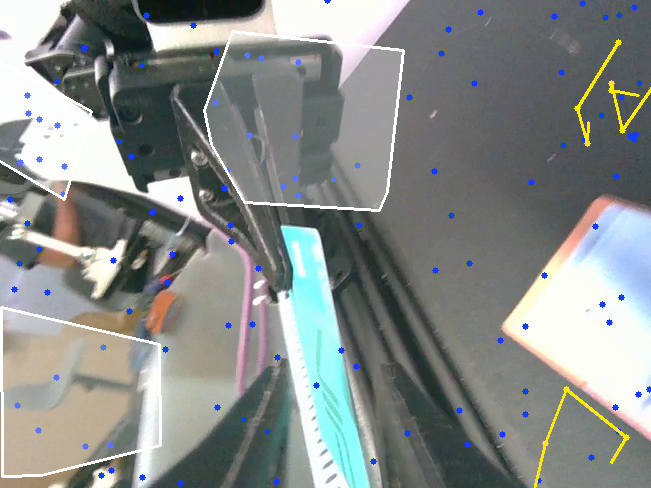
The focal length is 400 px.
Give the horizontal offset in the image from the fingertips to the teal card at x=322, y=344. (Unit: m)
Left: 0.003 m
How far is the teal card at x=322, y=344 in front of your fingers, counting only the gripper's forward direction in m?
0.030 m
